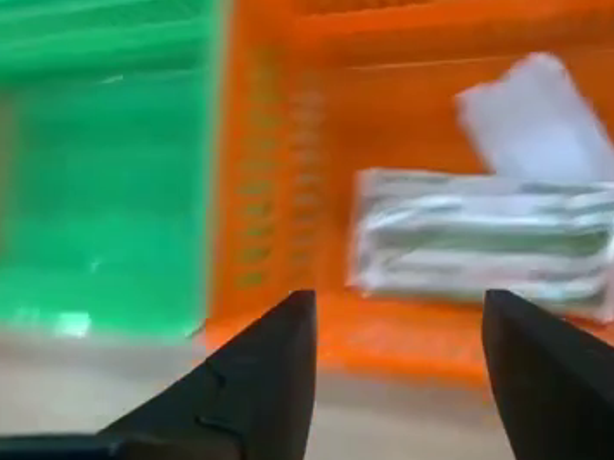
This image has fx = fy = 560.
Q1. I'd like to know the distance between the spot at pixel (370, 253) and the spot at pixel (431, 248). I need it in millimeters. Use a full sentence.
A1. The distance separating the spot at pixel (370, 253) and the spot at pixel (431, 248) is roughly 21 mm.

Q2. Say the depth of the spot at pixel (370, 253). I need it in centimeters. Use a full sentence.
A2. In this image, the depth of the spot at pixel (370, 253) is roughly 19.4 cm.

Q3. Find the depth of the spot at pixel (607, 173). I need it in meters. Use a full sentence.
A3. Looking through the camera, the spot at pixel (607, 173) is about 0.162 m away.

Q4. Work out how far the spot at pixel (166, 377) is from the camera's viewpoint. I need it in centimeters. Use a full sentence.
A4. The z-distance from the camera to the spot at pixel (166, 377) is 23.4 cm.

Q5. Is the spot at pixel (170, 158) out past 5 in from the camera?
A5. Yep

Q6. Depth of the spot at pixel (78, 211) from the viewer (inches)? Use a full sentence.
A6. The estimated depth of the spot at pixel (78, 211) from the camera is 10.0 in.

